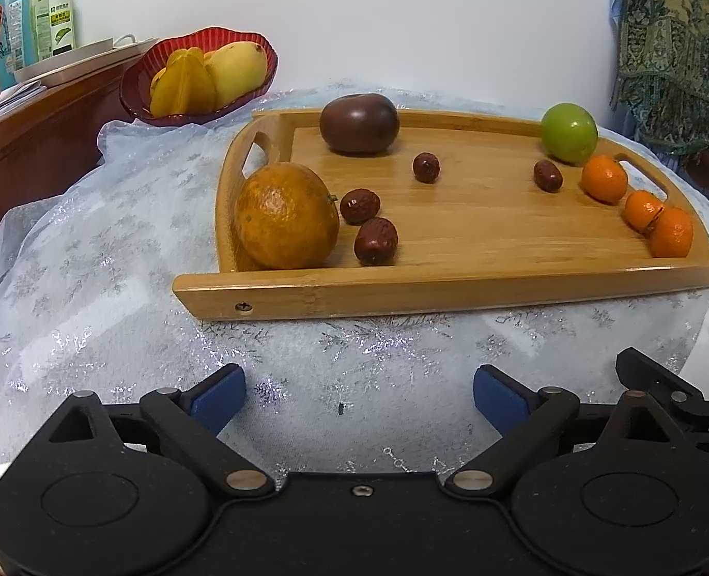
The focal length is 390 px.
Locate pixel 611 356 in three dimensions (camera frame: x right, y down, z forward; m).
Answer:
(0.136, 0.038, 0.170)

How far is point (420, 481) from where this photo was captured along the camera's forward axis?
0.201ft

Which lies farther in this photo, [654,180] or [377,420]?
[654,180]

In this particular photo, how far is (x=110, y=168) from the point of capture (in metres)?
0.322

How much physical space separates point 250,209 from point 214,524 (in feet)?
0.434

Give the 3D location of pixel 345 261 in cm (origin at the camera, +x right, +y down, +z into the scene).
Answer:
(-0.4, -1.4, 20.2)

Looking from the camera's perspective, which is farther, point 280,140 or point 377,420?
point 280,140

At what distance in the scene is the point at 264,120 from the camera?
0.300 metres

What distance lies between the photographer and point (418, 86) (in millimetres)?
654

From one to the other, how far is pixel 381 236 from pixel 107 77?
1.578ft

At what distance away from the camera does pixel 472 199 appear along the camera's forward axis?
25.6 cm

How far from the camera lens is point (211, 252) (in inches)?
8.59

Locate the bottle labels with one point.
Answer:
(57,27)

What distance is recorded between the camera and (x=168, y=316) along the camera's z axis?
7.22 inches

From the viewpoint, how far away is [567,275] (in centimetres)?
17.3

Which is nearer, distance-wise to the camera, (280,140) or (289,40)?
(280,140)

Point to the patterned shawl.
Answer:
(695, 48)

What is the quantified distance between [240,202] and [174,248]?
8.7cm

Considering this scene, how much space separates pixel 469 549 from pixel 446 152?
1.051ft
